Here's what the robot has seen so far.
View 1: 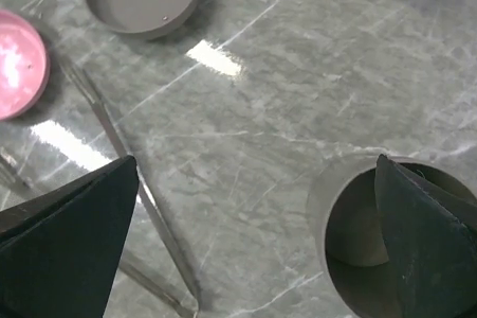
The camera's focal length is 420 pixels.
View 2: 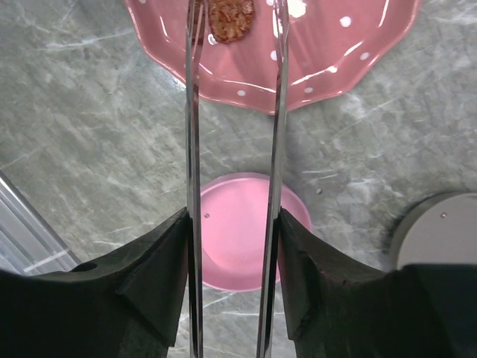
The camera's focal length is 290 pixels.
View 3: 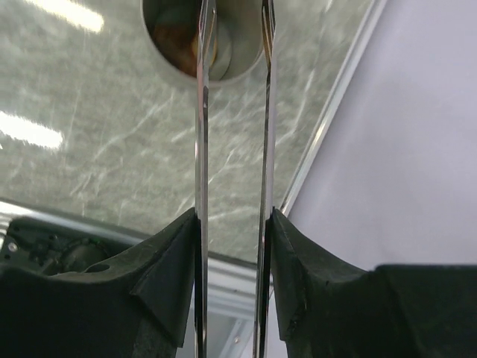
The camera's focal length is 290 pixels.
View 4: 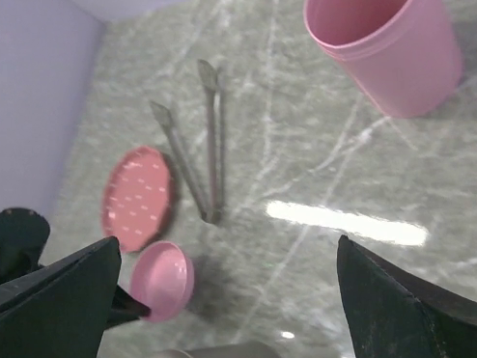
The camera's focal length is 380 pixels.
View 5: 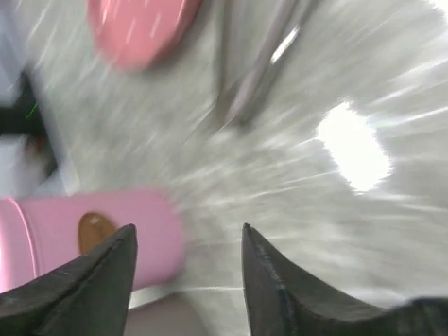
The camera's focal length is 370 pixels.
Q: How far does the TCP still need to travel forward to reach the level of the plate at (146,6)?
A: 286 mm
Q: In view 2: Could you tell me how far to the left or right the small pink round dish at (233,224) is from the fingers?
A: left: 5 mm
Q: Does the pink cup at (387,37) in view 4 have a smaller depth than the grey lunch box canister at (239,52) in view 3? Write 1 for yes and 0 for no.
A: 1
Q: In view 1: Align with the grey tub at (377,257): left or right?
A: right
